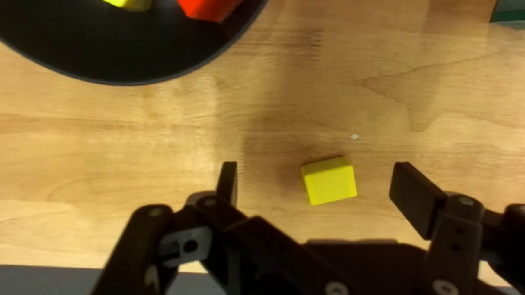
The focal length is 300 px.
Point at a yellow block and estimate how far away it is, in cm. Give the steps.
Position in the image: (332, 184)
Opposite edges: (304, 185), (354, 175)
Span in pixels = sqrt((354 - 304)^2 + (185 - 175)^2) = 51 px
Actual span: about 3.8 cm
Depth = focal length * actual span / span in pixels = 300 * 3.8 / 51 = 22.4 cm
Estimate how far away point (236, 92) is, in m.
0.223
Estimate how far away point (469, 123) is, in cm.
23.4
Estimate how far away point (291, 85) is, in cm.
22.1
